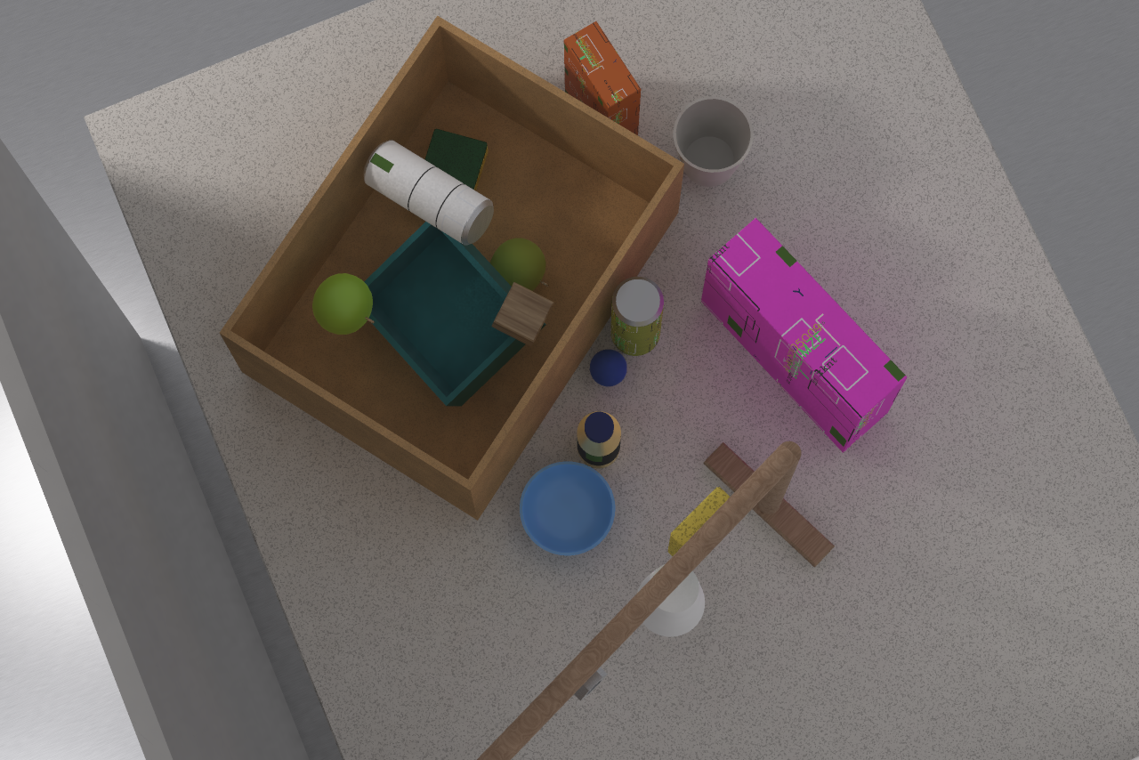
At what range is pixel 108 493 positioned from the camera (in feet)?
7.657

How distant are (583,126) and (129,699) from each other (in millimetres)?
867

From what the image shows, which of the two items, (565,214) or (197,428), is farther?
(197,428)

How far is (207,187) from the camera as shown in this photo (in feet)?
8.913

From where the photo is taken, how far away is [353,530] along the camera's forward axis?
2.629 m

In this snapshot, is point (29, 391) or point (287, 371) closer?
point (29, 391)

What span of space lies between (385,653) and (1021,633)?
662 mm

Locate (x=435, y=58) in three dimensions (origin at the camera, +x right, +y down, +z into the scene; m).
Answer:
(-0.141, -0.339, 2.636)

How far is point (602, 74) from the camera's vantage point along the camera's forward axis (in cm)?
256.3

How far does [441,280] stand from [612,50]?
0.999ft

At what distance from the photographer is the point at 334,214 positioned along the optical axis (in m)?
2.618

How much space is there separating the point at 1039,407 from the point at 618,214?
1.623 feet

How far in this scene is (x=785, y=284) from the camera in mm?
2515

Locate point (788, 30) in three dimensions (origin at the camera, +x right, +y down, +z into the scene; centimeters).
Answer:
(24.2, -38.5, 275.4)

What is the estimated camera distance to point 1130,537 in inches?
103.27

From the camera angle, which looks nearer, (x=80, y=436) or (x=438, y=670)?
(x=80, y=436)

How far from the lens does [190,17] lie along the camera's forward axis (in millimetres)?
3702
